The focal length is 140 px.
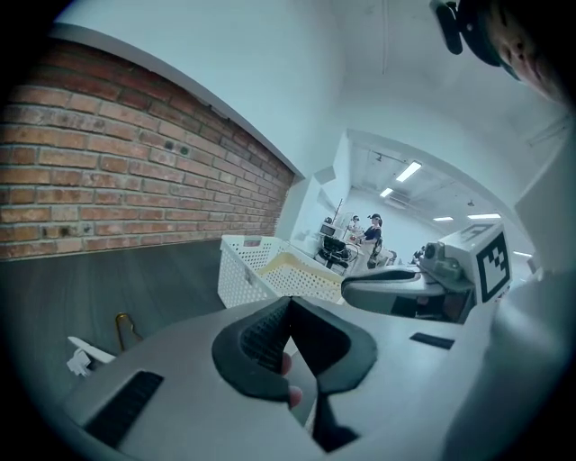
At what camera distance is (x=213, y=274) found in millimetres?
506

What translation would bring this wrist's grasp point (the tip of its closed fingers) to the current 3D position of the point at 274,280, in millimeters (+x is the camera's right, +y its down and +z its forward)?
(-71, 164, 449)

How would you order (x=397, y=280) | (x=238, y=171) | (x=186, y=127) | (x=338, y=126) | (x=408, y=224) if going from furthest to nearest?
(x=408, y=224) → (x=338, y=126) → (x=238, y=171) → (x=186, y=127) → (x=397, y=280)

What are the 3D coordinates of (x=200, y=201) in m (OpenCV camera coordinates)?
(-0.461, -0.149, 0.629)

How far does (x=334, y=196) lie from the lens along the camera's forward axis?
3070 mm

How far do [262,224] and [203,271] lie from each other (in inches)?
30.71

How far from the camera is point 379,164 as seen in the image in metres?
3.215

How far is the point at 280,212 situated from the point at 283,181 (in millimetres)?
334

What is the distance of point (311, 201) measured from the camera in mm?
1584

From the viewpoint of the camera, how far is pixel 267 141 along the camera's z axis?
720mm

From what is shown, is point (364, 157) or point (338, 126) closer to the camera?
point (338, 126)

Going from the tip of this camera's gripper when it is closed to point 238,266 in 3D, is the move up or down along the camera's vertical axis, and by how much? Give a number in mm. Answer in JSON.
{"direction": "down", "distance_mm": 39}

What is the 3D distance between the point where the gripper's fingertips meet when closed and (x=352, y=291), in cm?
5.9

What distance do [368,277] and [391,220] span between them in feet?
19.440

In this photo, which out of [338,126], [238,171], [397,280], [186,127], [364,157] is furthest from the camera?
[364,157]

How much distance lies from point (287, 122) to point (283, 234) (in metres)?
1.054

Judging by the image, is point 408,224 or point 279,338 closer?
point 279,338

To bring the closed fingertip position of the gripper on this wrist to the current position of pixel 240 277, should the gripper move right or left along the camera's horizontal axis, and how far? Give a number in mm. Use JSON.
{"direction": "left", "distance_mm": 126}

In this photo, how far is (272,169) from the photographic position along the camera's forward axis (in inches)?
41.09

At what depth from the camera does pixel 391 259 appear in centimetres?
464.2

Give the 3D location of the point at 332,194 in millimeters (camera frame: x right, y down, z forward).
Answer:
(929, -761, 2769)

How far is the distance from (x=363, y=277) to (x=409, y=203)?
20.335 feet

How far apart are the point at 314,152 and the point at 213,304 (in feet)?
4.762

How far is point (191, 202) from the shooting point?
0.586m

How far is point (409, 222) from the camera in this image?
4.270 metres

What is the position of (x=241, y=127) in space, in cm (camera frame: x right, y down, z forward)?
(-26.7, -58.0, 64.2)

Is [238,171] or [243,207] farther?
[243,207]
